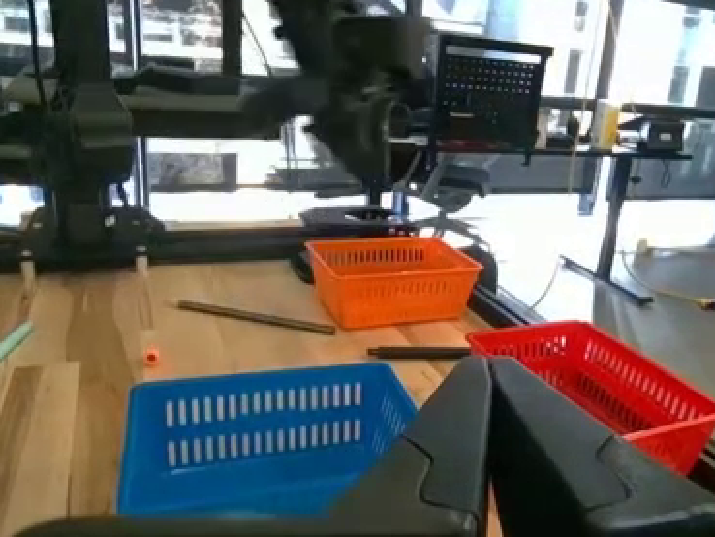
the point at (x=533, y=481) depth from viewpoint (m): 0.07
the point at (x=605, y=130) depth from viewpoint (m): 2.84
the point at (x=429, y=144) depth from viewpoint (m): 2.51
the point at (x=250, y=439) depth from viewpoint (m): 0.38
